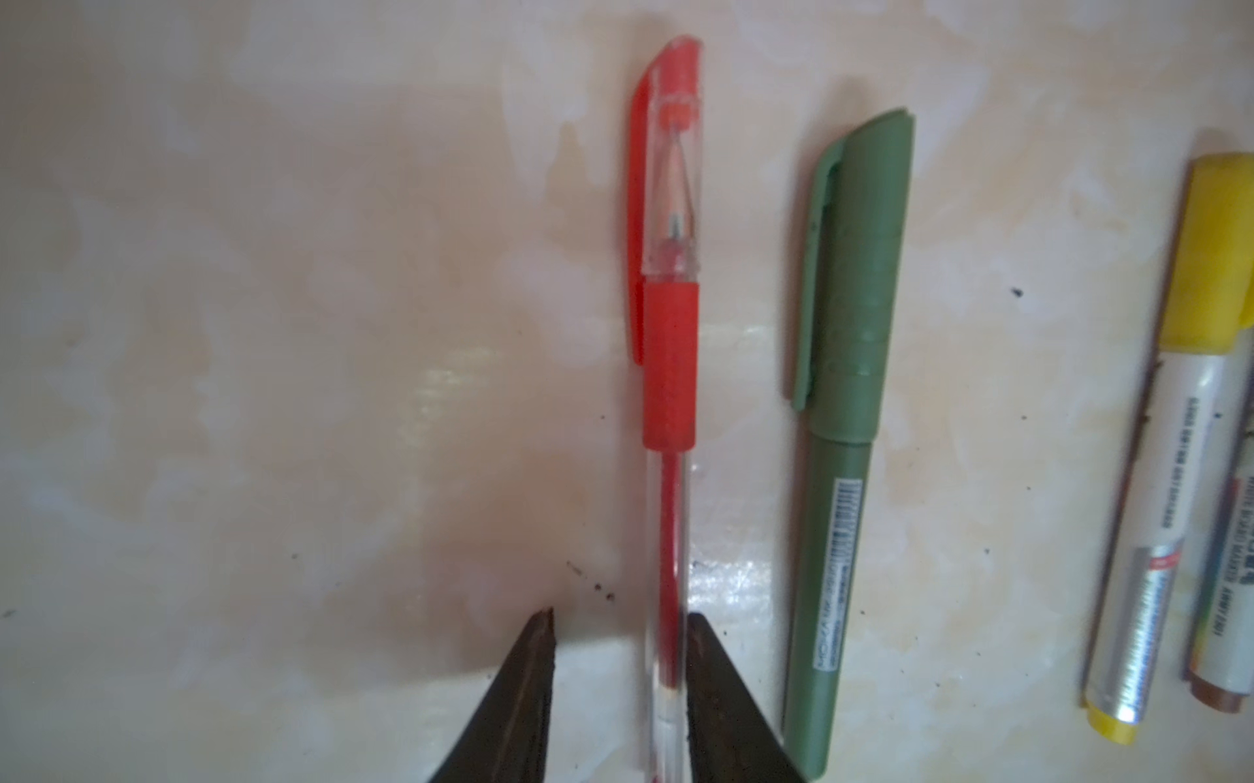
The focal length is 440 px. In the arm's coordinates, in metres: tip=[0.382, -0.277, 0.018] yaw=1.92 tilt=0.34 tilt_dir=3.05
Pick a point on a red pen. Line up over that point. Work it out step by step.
Red pen: pixel (669, 367)
Where the gripper would land: (609, 617)
Gap right in the picture ≈ 0.009 m
Gap up in the picture ≈ 0.055 m
Picture right, in the arm's axes = (cos(yaw), sin(yaw)) = (cos(1.92), sin(1.92)) = (-0.342, 0.940)
Picture up, in the arm's axes = (-sin(yaw), cos(yaw)) = (-0.940, -0.342)
Move = gap right × picture right + gap up × picture up = 0.009 × (-0.342, 0.940) + 0.055 × (-0.940, -0.342) = (-0.055, -0.010) m
Goal = tip + move = (0.382, -0.277) + (-0.055, -0.010) = (0.327, -0.287) m
Distance to move = √((-0.055)² + (-0.010)²) = 0.056 m
Lined up already (within 0.02 m)? 0.056 ≥ 0.02, so no
